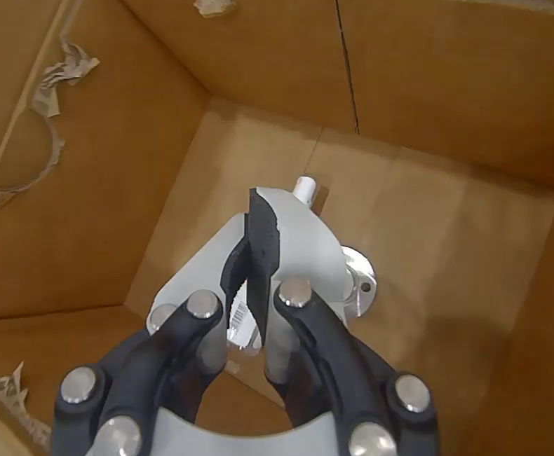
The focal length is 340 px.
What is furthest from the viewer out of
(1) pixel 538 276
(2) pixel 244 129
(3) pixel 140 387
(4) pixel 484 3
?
(2) pixel 244 129

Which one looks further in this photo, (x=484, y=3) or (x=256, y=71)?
(x=256, y=71)

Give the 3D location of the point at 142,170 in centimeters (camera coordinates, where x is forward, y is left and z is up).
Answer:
(26.9, 11.2, 4.7)

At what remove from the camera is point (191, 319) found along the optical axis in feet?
0.270

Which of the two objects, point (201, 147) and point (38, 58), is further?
point (201, 147)

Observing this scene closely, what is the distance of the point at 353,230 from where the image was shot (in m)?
0.266

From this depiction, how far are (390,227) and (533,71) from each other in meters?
0.141

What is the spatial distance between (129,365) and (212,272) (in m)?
0.036

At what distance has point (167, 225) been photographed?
1.011 ft

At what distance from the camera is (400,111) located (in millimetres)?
208

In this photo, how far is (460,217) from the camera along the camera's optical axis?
0.245 meters

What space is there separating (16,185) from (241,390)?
21.5 cm

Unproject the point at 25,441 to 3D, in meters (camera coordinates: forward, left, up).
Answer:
(0.134, 0.108, -0.092)

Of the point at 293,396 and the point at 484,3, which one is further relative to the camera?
the point at 484,3

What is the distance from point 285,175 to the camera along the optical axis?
0.940ft

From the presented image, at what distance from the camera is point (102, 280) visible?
0.273 meters

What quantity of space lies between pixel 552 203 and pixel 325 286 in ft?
0.712

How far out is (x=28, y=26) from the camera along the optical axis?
164 mm

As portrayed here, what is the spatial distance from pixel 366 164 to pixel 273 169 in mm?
77

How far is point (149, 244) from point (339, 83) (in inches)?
8.59

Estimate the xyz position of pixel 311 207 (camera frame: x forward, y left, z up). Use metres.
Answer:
(0.269, -0.025, 0.016)

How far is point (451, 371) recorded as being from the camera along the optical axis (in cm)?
23.5

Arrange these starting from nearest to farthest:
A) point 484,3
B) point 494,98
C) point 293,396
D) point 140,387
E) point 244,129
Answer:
point 140,387, point 293,396, point 484,3, point 494,98, point 244,129
